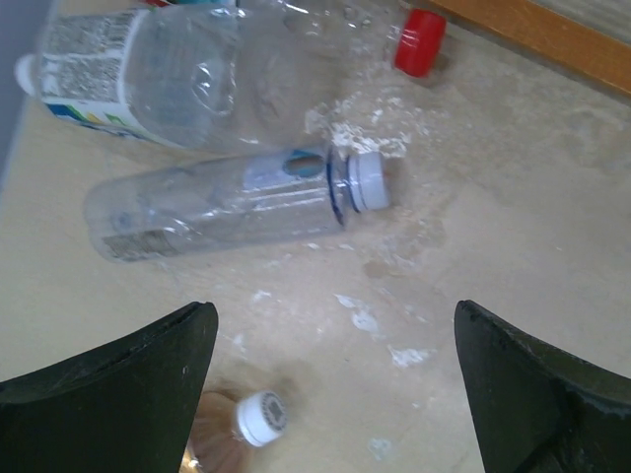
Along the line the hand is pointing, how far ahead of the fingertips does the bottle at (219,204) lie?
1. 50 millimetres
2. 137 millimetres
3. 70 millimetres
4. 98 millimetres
4
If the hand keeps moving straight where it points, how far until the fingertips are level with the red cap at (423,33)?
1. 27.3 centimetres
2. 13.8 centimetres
2
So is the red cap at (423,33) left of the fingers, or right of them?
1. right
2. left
1
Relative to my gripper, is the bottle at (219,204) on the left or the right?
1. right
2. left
2
